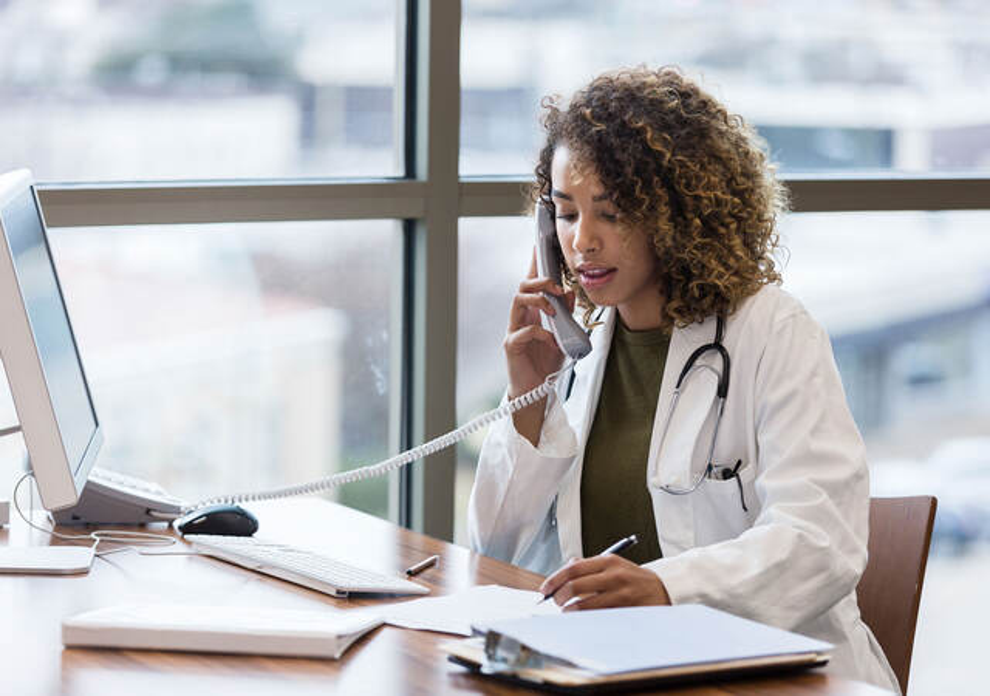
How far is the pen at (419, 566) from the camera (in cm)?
305.4
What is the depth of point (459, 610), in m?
2.831
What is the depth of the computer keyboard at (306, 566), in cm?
299.6
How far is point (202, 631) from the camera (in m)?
2.639
